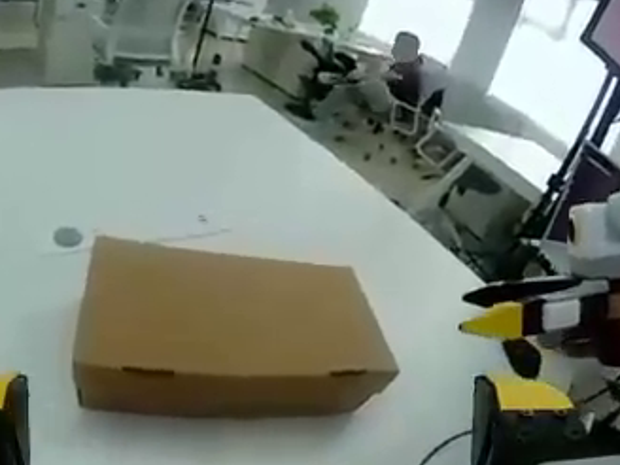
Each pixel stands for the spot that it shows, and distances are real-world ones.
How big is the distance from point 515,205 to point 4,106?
2821 mm

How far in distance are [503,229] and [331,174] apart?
2.177 m

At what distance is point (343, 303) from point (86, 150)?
0.537m

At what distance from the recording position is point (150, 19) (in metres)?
2.030

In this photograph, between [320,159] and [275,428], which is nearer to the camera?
[275,428]

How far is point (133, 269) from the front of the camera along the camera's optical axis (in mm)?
350

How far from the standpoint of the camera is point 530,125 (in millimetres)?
4369

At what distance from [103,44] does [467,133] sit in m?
2.275

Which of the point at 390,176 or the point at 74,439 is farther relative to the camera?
the point at 390,176

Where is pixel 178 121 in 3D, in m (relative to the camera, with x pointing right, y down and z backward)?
(-0.304, -0.260, -0.878)

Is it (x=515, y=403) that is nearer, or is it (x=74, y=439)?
(x=515, y=403)

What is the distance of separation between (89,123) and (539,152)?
3740 mm

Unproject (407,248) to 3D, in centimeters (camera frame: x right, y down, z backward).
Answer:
(19.5, 3.3, -78.2)

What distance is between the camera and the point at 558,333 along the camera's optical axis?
0.902ft

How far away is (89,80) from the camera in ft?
8.460

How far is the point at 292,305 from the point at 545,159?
11.455 ft

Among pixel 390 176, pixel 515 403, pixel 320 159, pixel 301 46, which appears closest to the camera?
pixel 515 403

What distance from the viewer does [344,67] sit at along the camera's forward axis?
379.1cm

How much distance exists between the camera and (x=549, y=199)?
157.7 centimetres

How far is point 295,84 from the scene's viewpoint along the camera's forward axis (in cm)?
414.5

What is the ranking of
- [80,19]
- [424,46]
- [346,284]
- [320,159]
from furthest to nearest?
[424,46]
[80,19]
[320,159]
[346,284]

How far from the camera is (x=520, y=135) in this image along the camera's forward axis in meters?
4.471

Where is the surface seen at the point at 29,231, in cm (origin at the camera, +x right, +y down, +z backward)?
(-36.7, 0.3, -43.4)
